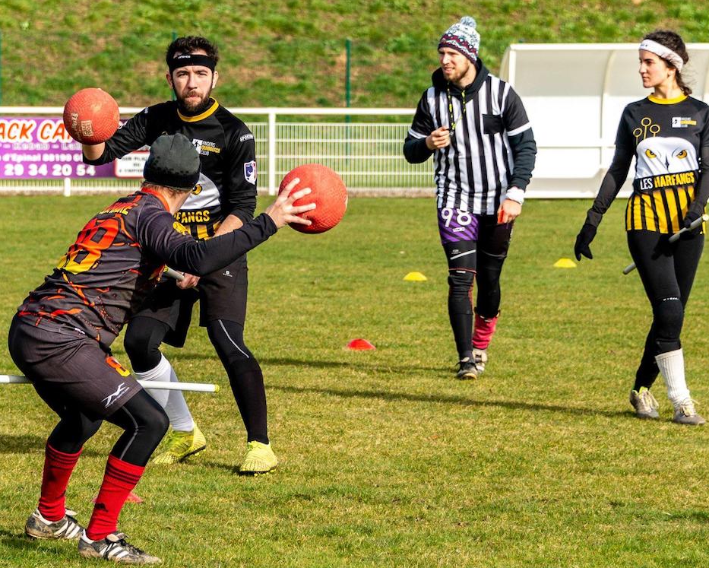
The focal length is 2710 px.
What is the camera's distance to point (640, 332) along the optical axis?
2104 cm

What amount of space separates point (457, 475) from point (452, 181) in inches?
217

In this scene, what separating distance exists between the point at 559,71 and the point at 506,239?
33503 mm

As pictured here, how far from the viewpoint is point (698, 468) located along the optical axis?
12800 millimetres

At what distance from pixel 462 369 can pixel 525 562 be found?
7742 mm

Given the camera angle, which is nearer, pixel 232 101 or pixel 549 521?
pixel 549 521

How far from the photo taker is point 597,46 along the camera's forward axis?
4937 cm

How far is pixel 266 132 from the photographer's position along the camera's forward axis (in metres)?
53.0

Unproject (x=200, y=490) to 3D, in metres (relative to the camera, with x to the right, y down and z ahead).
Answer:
(-0.68, 0.91, 12.00)

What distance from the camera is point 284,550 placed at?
10130 mm

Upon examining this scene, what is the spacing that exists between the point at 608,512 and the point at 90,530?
2484 millimetres

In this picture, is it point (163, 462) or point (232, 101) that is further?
point (232, 101)

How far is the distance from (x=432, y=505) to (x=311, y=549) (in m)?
1.43

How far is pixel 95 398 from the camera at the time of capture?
9.55 meters

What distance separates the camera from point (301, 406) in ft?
51.8

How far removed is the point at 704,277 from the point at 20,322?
18852 mm

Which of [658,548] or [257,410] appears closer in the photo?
[658,548]

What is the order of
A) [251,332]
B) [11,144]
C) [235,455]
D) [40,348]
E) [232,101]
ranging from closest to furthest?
[40,348], [235,455], [251,332], [11,144], [232,101]

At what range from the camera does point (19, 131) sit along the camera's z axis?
1916 inches

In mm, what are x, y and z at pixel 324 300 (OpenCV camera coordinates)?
(-276, 152, 24655)

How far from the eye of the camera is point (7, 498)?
11.7 m

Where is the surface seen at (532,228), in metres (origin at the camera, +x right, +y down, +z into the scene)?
(2.57, -0.80, 39.23)

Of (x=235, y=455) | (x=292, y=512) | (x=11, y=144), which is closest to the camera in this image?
(x=292, y=512)
